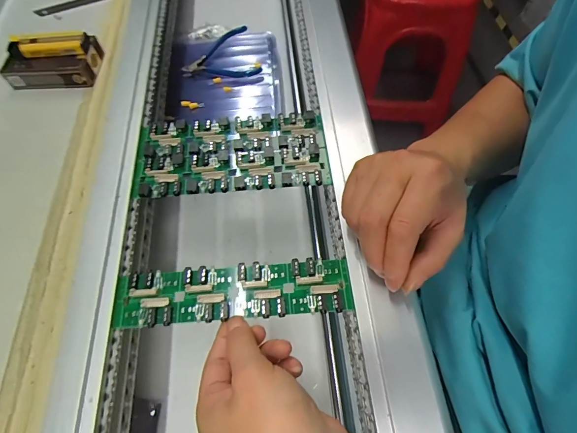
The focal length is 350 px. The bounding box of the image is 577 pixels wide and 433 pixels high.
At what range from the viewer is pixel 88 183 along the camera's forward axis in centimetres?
31.8

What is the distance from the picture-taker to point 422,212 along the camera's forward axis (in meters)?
0.224

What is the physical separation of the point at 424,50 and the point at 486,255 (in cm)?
112.3

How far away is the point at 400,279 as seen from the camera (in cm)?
23.5

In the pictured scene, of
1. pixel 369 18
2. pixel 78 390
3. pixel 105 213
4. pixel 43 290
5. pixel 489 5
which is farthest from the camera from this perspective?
pixel 489 5

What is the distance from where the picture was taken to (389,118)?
3.899 feet

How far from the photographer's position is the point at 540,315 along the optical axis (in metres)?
0.252

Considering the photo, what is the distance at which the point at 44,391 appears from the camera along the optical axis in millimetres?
238

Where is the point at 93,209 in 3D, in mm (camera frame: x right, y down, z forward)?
(-168, -6, 302)

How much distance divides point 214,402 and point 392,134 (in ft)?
3.959

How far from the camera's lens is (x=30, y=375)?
9.56 inches

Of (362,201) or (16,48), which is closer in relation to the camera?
(362,201)

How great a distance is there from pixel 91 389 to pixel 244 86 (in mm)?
403

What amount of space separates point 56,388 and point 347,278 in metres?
0.221

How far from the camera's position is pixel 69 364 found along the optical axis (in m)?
0.248

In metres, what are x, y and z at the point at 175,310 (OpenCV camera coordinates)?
(-0.088, 0.073, 0.271)

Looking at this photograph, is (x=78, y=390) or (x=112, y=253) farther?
(x=112, y=253)

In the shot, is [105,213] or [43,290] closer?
[43,290]

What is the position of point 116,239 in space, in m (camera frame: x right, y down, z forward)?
(-0.146, 0.019, 0.297)

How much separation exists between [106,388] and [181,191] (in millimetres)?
166

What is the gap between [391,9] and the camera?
38.19 inches

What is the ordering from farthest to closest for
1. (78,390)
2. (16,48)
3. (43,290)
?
1. (16,48)
2. (43,290)
3. (78,390)

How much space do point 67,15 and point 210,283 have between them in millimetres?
401
